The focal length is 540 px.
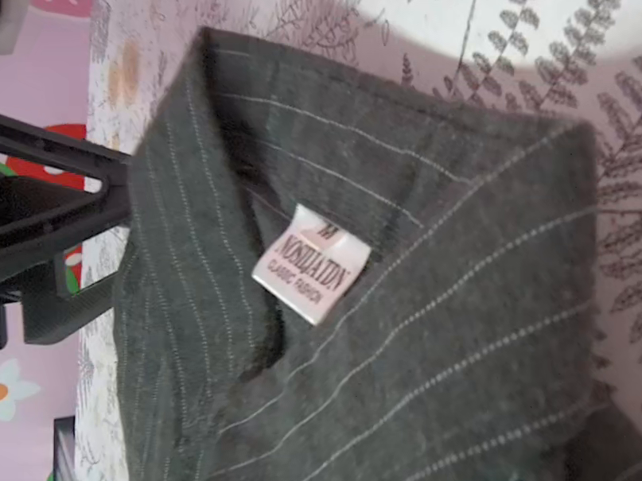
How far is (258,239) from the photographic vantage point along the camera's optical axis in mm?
178

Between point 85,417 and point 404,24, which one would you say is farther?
point 85,417

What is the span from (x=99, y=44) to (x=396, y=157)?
0.377 meters

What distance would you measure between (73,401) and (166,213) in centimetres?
49.3

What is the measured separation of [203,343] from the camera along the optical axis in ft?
0.639

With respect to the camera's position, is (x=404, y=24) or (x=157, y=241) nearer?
(x=404, y=24)

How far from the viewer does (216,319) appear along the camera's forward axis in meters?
0.189

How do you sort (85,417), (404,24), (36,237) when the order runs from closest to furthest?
1. (404,24)
2. (36,237)
3. (85,417)

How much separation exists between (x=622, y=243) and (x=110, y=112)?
40.0 cm

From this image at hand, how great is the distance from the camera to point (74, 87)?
1.794 ft

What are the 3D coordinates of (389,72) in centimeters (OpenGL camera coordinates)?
(2.1, 4.4, -16.0)

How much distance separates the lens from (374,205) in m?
0.142

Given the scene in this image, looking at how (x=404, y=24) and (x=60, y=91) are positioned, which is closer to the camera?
(x=404, y=24)

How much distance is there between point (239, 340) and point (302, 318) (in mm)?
32

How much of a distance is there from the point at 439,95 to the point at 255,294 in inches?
3.09

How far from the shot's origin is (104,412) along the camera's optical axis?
455 millimetres

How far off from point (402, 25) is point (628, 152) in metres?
0.080

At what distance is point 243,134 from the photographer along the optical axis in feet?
0.624

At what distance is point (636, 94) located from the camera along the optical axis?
0.096 meters

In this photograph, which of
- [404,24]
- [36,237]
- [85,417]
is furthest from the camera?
[85,417]

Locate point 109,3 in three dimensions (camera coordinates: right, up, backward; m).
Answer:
(-0.135, 0.147, -0.431)

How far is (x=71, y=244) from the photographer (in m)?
0.206

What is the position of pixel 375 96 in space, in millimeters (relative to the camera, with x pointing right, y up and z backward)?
(15, 34, -144)
